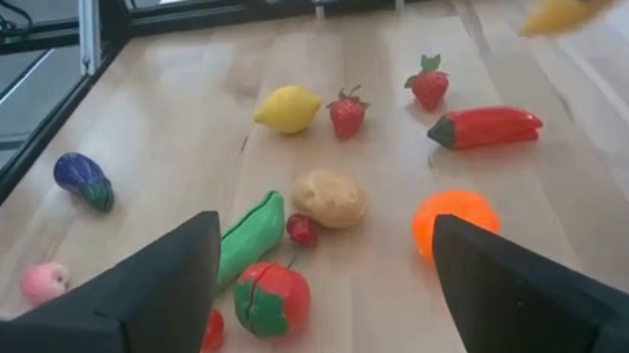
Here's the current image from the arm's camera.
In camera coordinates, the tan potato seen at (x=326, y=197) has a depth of 0.304 meters.
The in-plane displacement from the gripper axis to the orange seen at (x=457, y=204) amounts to 0.096 meters to the right and 0.061 meters down.
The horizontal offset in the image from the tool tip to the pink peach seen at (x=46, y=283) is 0.180 meters to the left.
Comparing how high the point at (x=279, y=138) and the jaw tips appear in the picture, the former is higher.
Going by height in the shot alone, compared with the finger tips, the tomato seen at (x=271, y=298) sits lower.
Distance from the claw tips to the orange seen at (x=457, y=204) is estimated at 0.190 meters.
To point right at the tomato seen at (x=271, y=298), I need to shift 0.019 meters to the left and 0.098 meters down.
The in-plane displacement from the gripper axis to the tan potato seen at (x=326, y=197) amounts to 0.018 meters to the right and 0.069 meters down.
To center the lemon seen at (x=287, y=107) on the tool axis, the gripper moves 0.009 meters to the left and 0.032 meters down.
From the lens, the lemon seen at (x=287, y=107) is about 0.400 meters away.
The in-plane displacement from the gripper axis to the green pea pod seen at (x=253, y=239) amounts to 0.033 meters to the left and 0.094 meters down.
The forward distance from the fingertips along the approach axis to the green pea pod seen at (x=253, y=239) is 0.167 meters.
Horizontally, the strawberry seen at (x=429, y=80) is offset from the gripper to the right.
